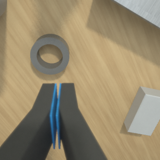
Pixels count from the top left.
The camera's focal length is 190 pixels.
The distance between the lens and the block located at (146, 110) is 10.4 in.
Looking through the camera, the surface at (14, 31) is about 9.0 in away.
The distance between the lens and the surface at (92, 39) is 9.4 in.
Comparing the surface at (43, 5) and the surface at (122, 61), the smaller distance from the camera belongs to the surface at (43, 5).
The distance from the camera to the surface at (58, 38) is 8.9 in.
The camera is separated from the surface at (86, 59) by 9.9 in.
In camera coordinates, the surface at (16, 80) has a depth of 10.2 in.
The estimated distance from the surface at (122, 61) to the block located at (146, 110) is 3.0 in.
